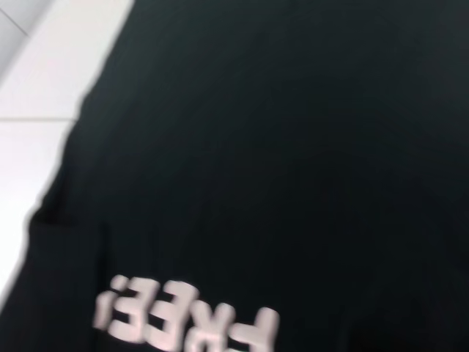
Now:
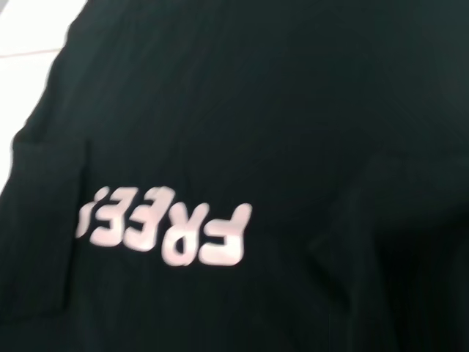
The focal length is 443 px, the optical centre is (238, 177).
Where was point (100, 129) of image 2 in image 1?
[116, 212]
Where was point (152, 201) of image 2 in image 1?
[171, 296]
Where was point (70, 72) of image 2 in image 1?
[84, 148]
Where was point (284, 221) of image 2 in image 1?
[310, 333]
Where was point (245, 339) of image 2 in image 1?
out of view
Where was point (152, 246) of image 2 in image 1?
[173, 347]
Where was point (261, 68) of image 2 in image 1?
[279, 165]
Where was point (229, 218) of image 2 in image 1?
[253, 323]
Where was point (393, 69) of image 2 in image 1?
[410, 182]
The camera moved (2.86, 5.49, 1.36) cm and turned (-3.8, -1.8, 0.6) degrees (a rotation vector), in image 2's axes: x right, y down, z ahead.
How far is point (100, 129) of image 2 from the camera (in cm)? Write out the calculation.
In image 1: (116, 212)
Lens distortion: small
With the camera's turn undone = (116, 212) rotated by (3.8, 1.8, -0.6) degrees = (131, 184)
Parallax in y = 184 - 129 = 55 px
Pixels from centre = 184 - 177 = 7 px
Depth = (focal length * move down - pixels from centre * move ahead) / parallax = (443 * 5.49 - 7 * 1.36) / 55 = (2432.07 - 9.52) / 55 = 2422.55 / 55 = 44.0 cm
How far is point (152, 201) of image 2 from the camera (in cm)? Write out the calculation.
In image 1: (171, 296)
Lens distortion: small
With the camera's turn undone = (171, 296) rotated by (3.8, 1.8, -0.6) degrees = (187, 265)
Parallax in y = 265 - 201 = 64 px
Pixels from centre = 265 - 177 = 88 px
Depth = (focal length * move down - pixels from centre * move ahead) / parallax = (443 * 5.49 - 88 * 1.36) / 64 = (2432.07 - 119.68) / 64 = 2312.39 / 64 = 36.1 cm
